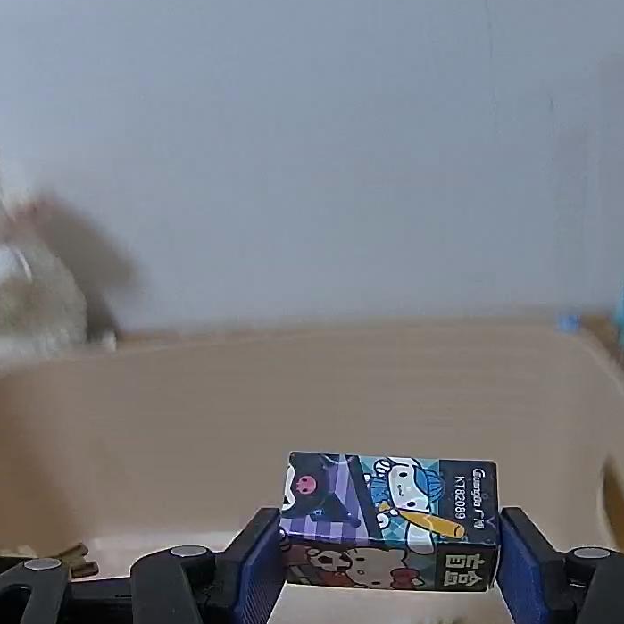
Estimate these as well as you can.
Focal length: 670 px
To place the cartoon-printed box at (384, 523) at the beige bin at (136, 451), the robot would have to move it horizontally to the left in the image.
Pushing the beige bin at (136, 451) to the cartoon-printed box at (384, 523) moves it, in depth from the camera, closer
